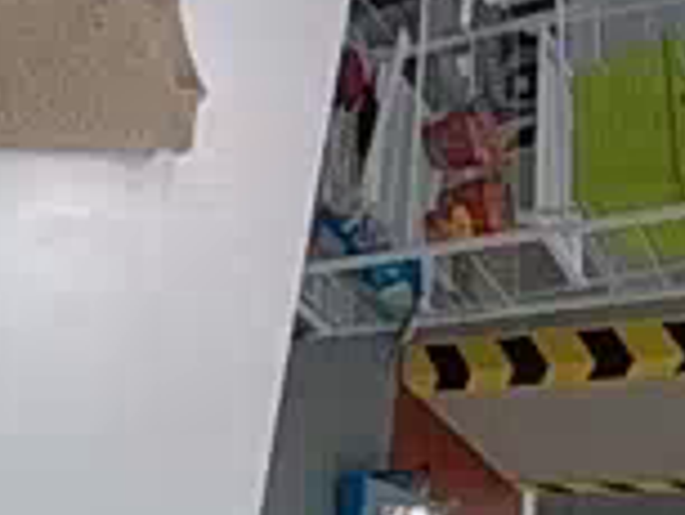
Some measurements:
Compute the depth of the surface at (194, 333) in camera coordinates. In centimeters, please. Around 44.6 cm.
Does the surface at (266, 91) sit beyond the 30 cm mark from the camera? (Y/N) Y.
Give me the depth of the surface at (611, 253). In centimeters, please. Around 165.4 cm.
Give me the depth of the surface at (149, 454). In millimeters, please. Around 409 mm.
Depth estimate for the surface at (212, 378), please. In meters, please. Around 0.453 m.
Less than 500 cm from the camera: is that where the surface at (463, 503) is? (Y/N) Y.
